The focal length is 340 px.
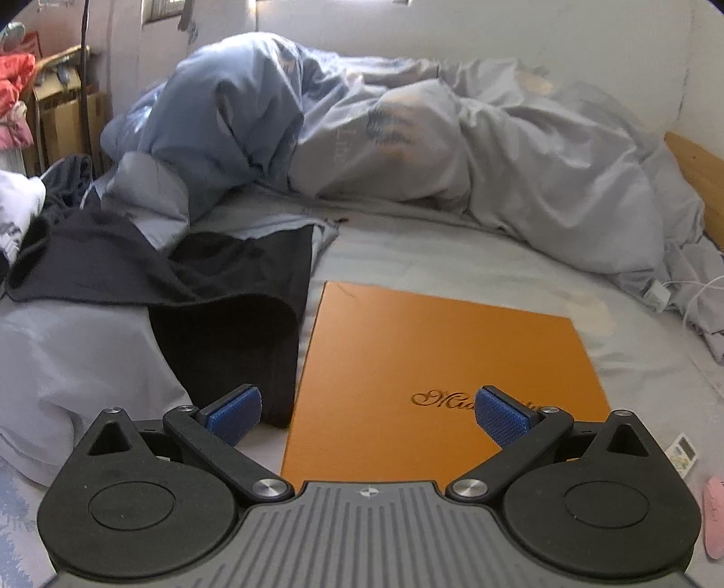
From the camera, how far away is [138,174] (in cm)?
36.8

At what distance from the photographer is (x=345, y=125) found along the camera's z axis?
0.51 meters

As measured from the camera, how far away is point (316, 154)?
1.694ft

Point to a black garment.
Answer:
[217,290]

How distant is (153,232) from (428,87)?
1.863 feet

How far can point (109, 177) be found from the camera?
1.976ft

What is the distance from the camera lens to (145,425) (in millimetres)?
83

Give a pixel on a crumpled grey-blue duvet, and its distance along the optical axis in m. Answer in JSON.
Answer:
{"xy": [407, 136], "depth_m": 0.513}

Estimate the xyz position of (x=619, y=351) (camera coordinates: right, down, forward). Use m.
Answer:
(0.356, 0.059, 0.391)

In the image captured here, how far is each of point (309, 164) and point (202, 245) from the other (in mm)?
232

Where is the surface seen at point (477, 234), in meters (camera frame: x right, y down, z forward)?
(0.185, -0.134, 0.569)

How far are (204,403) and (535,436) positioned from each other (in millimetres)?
250

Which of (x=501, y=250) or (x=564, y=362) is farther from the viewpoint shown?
(x=501, y=250)

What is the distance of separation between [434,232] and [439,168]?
115 millimetres

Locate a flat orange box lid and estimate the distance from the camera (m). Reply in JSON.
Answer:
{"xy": [444, 353], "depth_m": 0.289}

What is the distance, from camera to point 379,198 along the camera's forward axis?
0.57m

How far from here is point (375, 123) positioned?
50.7 cm

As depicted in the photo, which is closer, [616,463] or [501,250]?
[616,463]

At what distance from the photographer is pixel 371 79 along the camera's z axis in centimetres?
67.4

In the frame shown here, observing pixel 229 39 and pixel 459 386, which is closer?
pixel 459 386
